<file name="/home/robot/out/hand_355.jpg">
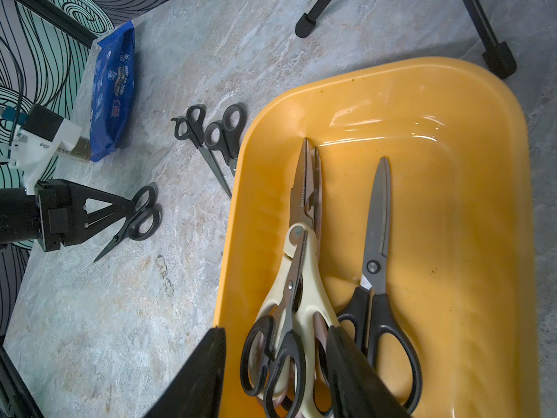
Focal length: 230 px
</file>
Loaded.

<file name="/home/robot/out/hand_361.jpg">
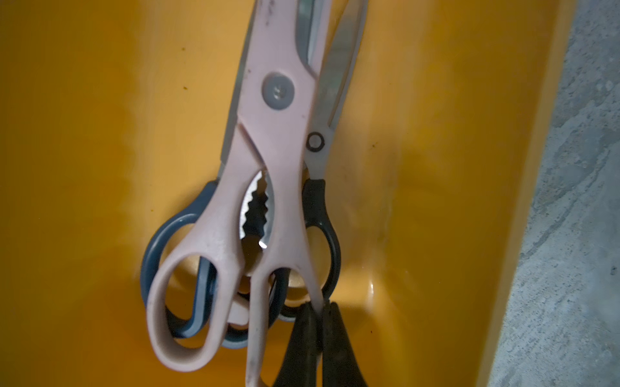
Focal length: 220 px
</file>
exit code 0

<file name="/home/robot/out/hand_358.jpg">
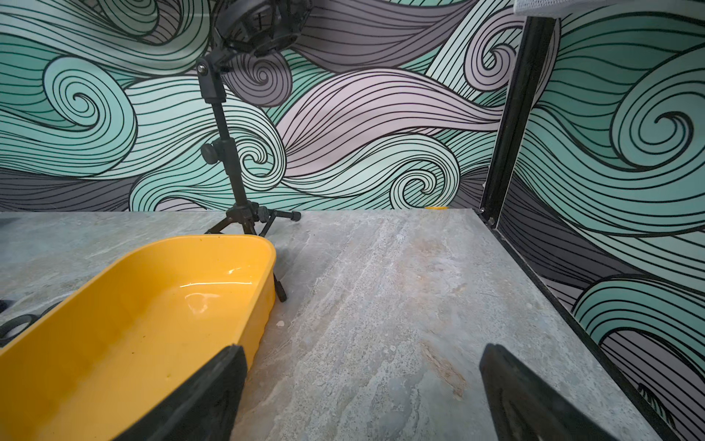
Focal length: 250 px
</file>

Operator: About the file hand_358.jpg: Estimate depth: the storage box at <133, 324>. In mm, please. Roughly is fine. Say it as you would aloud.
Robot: Two hundred fifty-two millimetres
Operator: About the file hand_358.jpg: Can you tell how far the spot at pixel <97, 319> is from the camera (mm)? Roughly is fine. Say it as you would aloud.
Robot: Two hundred nineteen millimetres
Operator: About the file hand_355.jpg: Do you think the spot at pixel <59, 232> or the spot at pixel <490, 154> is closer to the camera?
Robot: The spot at pixel <490, 154>
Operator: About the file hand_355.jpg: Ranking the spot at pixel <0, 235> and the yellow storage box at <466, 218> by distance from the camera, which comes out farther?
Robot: The spot at pixel <0, 235>
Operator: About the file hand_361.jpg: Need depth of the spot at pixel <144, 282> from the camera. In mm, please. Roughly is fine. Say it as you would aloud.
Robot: Ninety-one millimetres
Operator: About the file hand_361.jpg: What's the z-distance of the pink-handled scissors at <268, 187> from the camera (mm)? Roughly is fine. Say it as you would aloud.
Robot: Eighty-four millimetres
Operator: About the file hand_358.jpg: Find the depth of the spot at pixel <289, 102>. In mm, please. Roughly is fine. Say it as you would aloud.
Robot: Four hundred fifty-three millimetres
